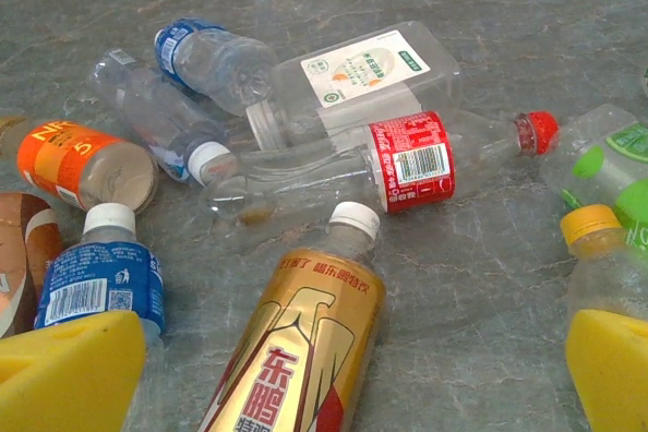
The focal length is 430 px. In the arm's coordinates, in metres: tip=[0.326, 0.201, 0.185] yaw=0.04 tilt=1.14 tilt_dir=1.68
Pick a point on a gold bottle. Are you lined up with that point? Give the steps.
Gold bottle: pixel (306, 348)
Going straight down, the gripper lands: below the picture
Error right in the picture ≈ -0.036 m
Error up in the picture ≈ 0.028 m
Picture right, in the arm's axes = (cos(yaw), sin(yaw)) = (cos(0.04), sin(0.04)) = (0.999, 0.040)
Picture up, in the arm's axes = (-sin(yaw), cos(yaw)) = (-0.040, 0.999)
Move = error right × picture right + error up × picture up = -0.036 × (0.999, 0.040) + 0.028 × (-0.040, 0.999) = (-0.037, 0.027) m
New position = tip + move = (0.326, 0.201) + (-0.037, 0.027) = (0.289, 0.228) m
Distance to move = √((-0.037)² + 0.027²) = 0.046 m
Lined up (within 0.02 m)? 0.046 ≥ 0.02, so no
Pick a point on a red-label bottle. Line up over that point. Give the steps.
Red-label bottle: pixel (409, 160)
Going straight down, the gripper lands: below the picture
Error right in the picture ≈ 0.020 m
Error up in the picture ≈ 0.140 m
Picture right, in the arm's axes = (cos(yaw), sin(yaw)) = (cos(0.04), sin(0.04)) = (0.999, 0.040)
Picture up, in the arm's axes = (-sin(yaw), cos(yaw)) = (-0.040, 0.999)
Move = error right × picture right + error up × picture up = 0.020 × (0.999, 0.040) + 0.140 × (-0.040, 0.999) = (0.014, 0.141) m
New position = tip + move = (0.326, 0.201) + (0.014, 0.141) = (0.340, 0.342) m
Distance to move = √(0.014² + 0.141²) = 0.142 m
Already lined up (within 0.02 m)? 0.142 ≥ 0.02, so no
